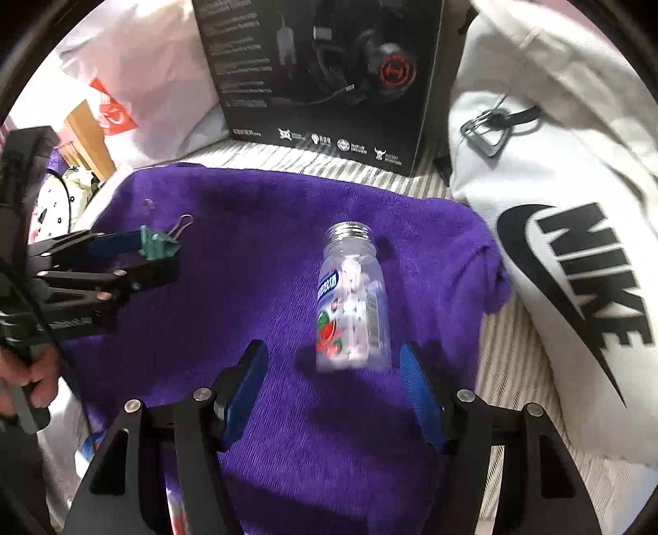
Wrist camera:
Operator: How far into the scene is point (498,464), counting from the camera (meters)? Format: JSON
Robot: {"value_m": 0.104}
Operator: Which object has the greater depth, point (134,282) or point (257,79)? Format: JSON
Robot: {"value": "point (257,79)"}
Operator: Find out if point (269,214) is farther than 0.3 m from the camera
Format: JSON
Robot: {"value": false}
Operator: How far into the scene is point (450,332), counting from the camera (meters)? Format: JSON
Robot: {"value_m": 0.124}
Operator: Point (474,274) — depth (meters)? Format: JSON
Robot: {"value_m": 0.126}
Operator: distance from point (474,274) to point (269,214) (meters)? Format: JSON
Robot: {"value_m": 0.144}
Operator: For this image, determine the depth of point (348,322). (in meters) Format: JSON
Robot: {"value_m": 0.111}
